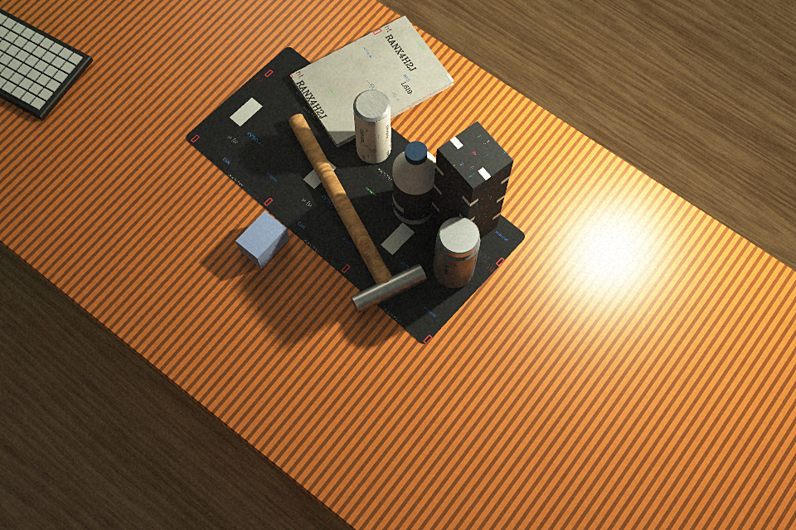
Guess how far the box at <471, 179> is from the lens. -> About 3.9 ft.
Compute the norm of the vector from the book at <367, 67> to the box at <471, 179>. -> I'd say 1.3 ft.
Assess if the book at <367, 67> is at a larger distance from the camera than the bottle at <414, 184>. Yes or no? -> Yes.
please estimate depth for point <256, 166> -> Roughly 4.7 ft.
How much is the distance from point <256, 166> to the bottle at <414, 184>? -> Best guess: 0.9 ft.
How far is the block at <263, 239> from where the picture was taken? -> The camera is 4.4 ft from the block at <263, 239>.
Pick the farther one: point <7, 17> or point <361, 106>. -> Point <7, 17> is farther.
